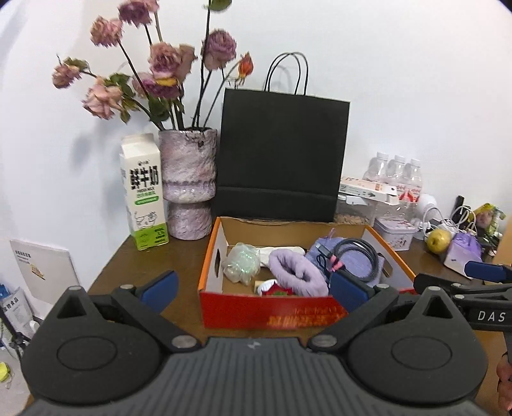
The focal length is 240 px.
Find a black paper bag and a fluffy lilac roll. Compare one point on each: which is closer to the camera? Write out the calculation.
Black paper bag: at (282, 156), depth: about 46.1 cm
Fluffy lilac roll: at (298, 275), depth: about 32.5 cm
Comparison: 32.5 < 46.1
Closer: fluffy lilac roll
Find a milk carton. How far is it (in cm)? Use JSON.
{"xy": [144, 192], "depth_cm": 42.7}
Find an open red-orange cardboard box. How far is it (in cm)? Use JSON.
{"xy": [272, 312], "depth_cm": 28.3}
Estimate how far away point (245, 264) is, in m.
0.370
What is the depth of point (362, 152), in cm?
57.2
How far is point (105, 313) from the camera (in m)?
0.078
